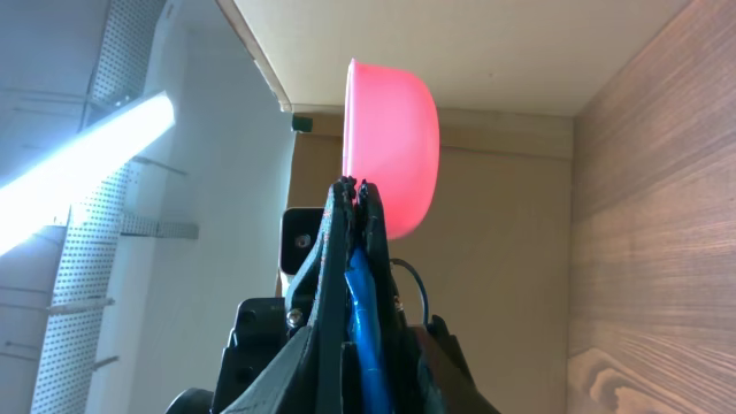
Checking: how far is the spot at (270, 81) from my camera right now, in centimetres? 95.3
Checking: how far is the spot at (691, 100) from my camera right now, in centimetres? 53.1
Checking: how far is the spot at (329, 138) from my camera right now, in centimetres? 104.8
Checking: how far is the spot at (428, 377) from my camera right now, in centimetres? 6.9
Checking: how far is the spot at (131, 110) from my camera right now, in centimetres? 200.7
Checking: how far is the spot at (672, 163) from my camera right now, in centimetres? 56.0
